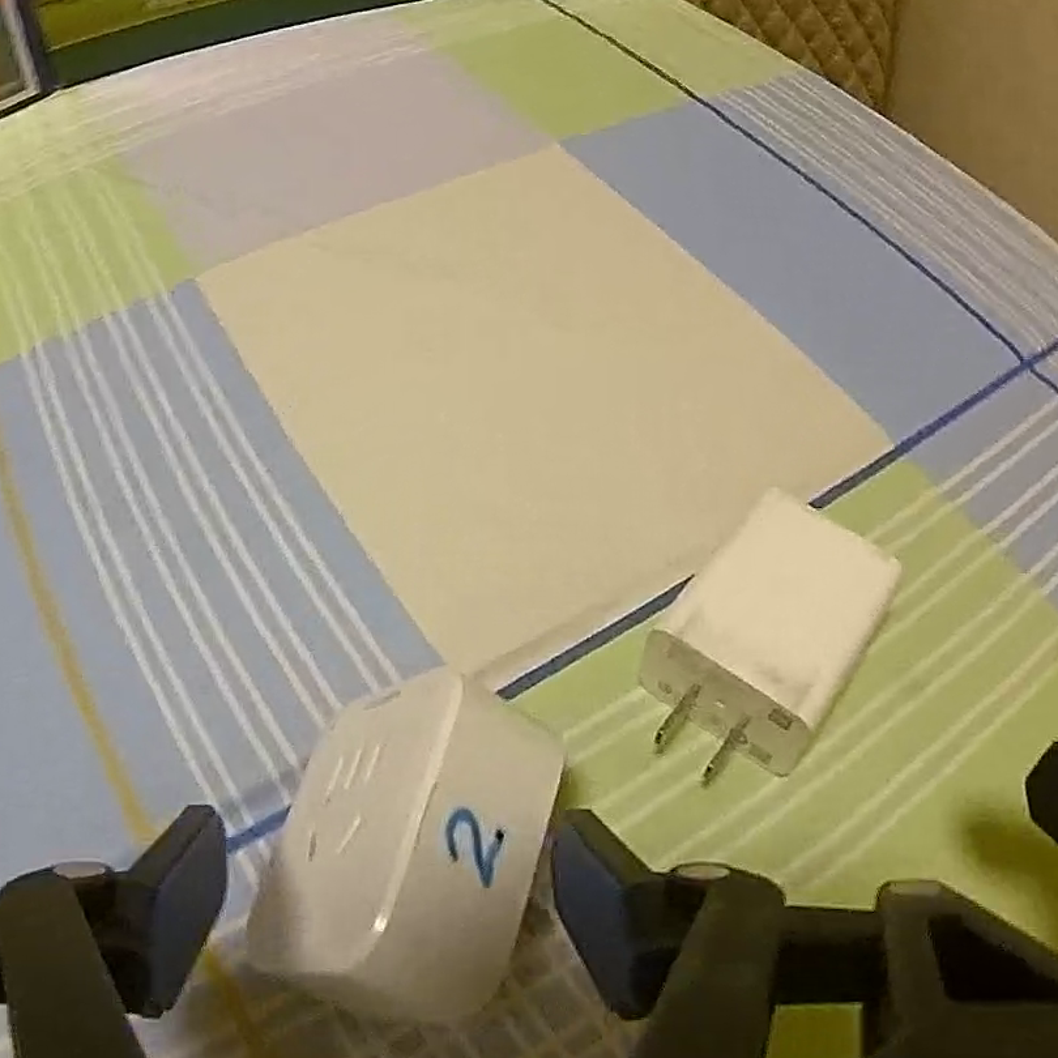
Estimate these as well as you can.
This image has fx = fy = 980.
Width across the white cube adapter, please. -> Something like 4.4 cm.
